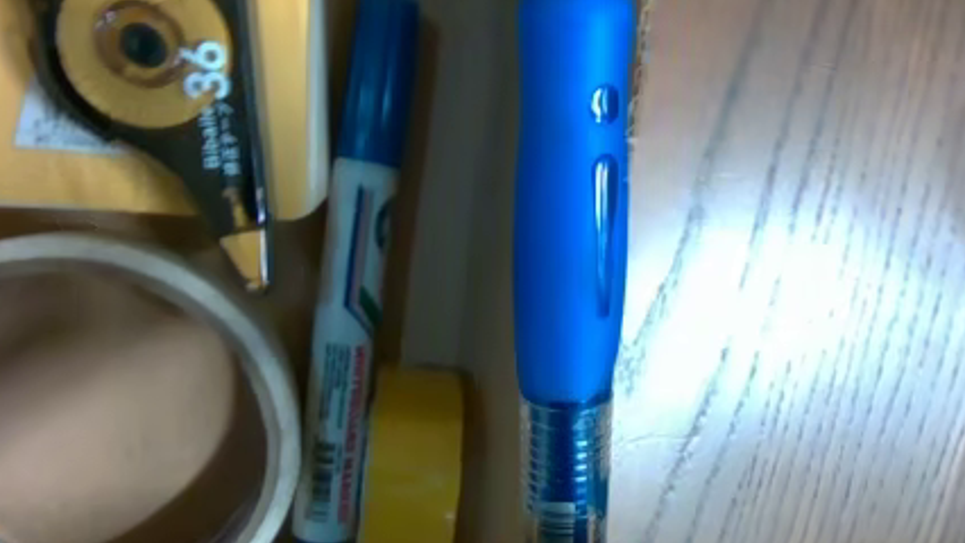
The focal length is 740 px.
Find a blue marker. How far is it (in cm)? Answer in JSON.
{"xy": [340, 304], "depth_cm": 17.1}
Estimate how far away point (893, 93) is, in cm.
22.0
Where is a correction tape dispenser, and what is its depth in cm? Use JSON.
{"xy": [143, 55], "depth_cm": 13.3}
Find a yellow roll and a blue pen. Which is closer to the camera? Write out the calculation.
Yellow roll: pixel (411, 487), depth ≈ 15.3 cm
Blue pen: pixel (569, 213), depth ≈ 7.3 cm
Comparison: 7.3 < 15.3
Answer: blue pen
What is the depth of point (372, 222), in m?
0.171
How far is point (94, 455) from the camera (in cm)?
17.3
